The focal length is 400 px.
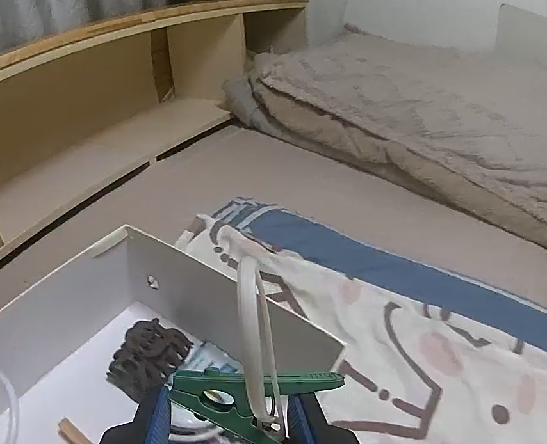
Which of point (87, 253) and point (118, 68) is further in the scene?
point (118, 68)

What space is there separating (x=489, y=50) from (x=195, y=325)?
3.193 ft

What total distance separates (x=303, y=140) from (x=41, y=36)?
26.86 inches

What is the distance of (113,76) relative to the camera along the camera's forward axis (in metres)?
0.968

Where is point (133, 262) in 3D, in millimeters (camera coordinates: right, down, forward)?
(-150, 41, 407)

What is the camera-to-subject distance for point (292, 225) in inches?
23.91

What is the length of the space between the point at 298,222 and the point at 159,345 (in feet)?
1.046

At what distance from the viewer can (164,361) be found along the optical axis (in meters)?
0.356

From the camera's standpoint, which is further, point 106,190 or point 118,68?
point 118,68

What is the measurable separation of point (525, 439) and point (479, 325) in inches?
5.94

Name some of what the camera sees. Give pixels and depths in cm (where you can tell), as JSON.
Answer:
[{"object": "thin white ring", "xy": [250, 315]}, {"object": "wooden shelf", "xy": [99, 66], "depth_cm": 92.1}, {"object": "patterned cloth", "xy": [451, 354], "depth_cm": 39.9}, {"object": "green clip", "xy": [227, 398]}]

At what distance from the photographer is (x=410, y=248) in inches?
23.22

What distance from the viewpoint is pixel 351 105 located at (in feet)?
2.488

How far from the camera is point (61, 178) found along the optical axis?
0.699m

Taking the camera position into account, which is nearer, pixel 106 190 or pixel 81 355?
pixel 81 355

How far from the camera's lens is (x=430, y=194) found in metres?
0.714

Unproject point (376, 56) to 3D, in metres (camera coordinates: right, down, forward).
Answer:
(0.241, -0.386, 0.835)

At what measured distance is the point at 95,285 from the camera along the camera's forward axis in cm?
39.1
